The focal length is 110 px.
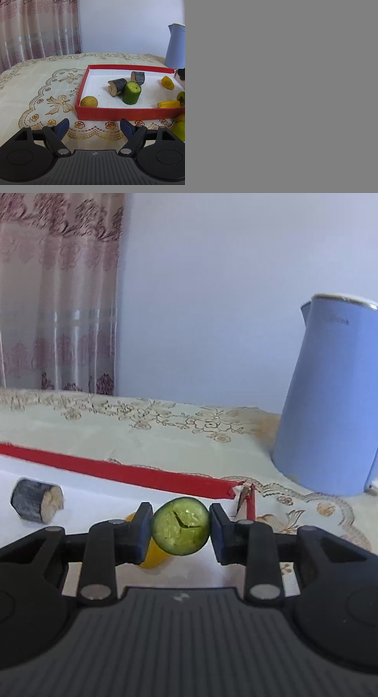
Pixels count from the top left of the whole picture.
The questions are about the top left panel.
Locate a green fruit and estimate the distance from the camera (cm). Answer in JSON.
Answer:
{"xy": [181, 132], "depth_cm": 11.6}

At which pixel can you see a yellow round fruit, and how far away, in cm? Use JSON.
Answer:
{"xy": [89, 101], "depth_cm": 18.8}

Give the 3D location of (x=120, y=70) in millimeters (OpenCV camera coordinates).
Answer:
(87, -68, 318)

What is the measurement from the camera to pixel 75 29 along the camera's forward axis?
1129 mm

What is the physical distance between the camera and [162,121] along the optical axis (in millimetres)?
168

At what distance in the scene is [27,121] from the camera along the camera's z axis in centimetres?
18.5

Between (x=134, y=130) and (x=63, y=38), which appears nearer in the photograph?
(x=134, y=130)

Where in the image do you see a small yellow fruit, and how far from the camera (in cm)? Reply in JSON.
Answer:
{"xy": [181, 118], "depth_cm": 14.3}

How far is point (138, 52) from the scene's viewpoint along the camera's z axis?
1060 millimetres

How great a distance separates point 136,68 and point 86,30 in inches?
42.49

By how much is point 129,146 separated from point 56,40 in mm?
1166

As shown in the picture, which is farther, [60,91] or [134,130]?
[60,91]

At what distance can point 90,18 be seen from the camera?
1028mm

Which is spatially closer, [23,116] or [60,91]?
[23,116]

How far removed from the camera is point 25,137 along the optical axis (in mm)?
80

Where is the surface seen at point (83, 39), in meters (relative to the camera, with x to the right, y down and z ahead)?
(-0.110, -0.661, 1.211)

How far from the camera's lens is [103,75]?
12.75 inches

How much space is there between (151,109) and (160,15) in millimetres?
1146

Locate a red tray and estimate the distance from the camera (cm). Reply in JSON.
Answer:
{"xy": [131, 113], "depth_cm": 16.4}

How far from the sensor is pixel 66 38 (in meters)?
1.089

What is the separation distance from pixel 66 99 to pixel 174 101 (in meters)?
0.235
